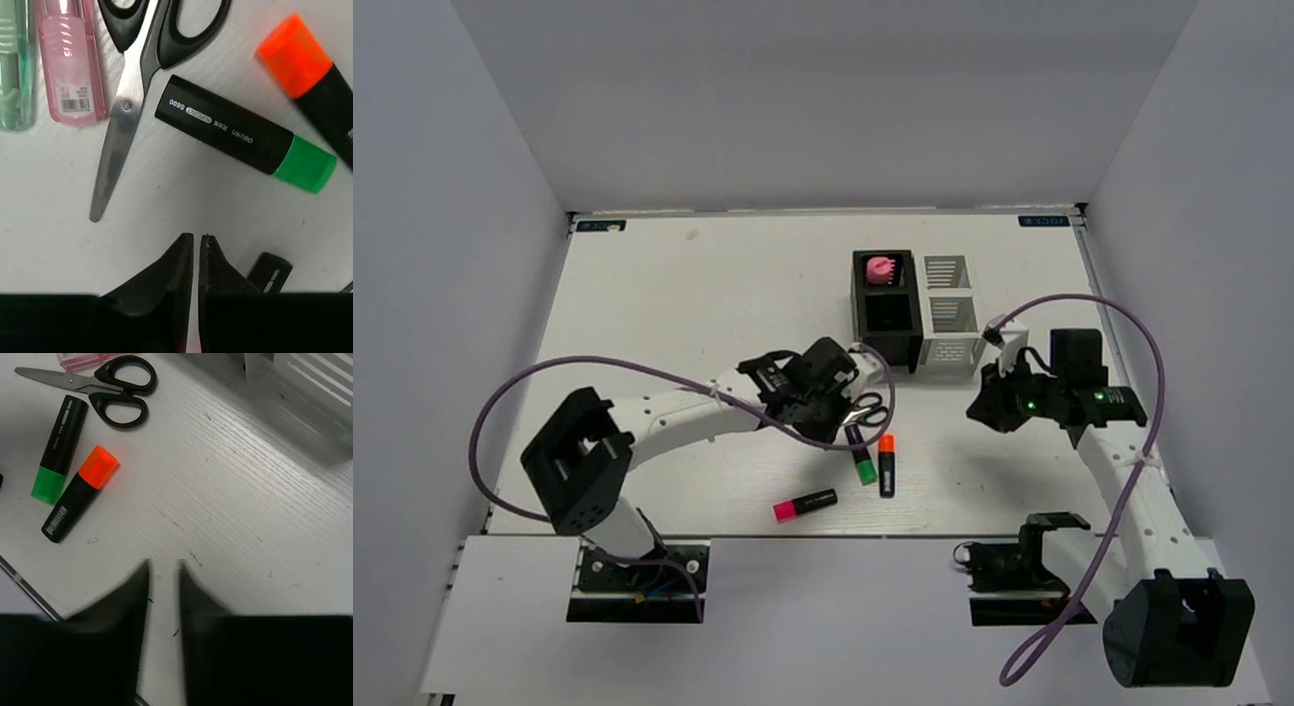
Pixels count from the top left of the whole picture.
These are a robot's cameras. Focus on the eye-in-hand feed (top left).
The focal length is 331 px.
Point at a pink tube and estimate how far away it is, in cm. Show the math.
Location: (71, 59)
Opposite edges: (43, 66), (98, 58)
Span in pixels = √((98 - 43)² + (66 - 58)²) = 56 px
Actual span ≈ 2.7 cm
Depth = focal length × actual span / span in pixels = 331 × 2.7 / 56 = 16.0 cm
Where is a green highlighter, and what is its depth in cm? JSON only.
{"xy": [245, 139], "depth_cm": 17.7}
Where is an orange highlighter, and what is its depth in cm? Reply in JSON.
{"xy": [329, 97], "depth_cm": 17.4}
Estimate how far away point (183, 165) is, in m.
0.193
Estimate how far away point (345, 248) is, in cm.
23.2
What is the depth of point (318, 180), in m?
0.191
